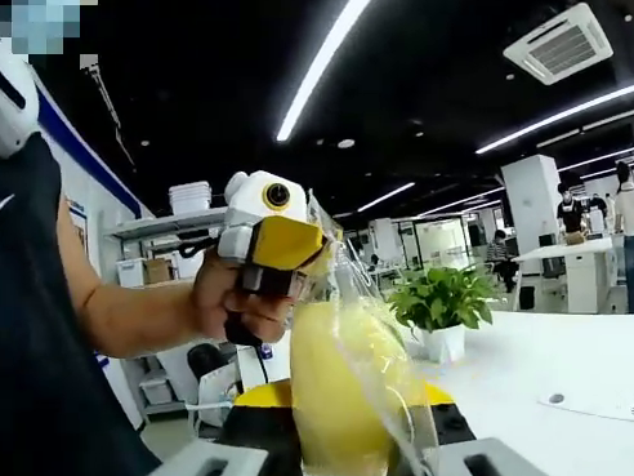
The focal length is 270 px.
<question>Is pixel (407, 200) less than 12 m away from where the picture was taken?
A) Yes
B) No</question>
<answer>A)</answer>
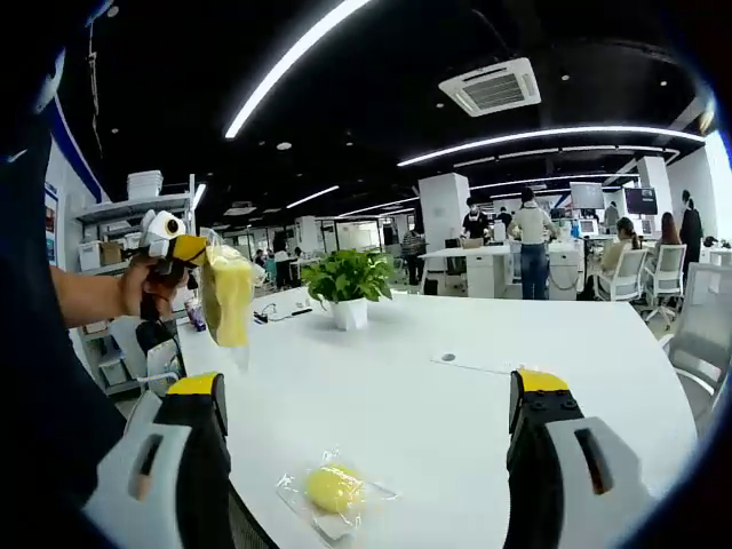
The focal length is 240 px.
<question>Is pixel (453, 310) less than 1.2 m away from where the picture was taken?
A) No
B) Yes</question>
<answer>B)</answer>
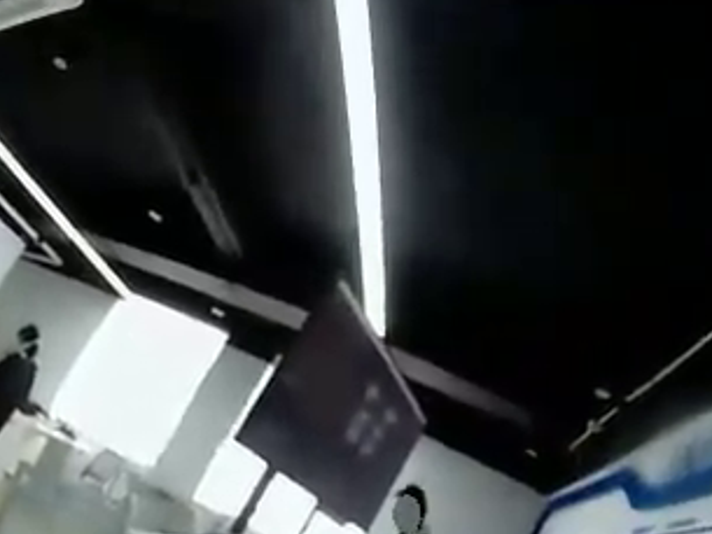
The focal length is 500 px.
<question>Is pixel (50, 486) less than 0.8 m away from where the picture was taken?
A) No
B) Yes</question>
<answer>A)</answer>
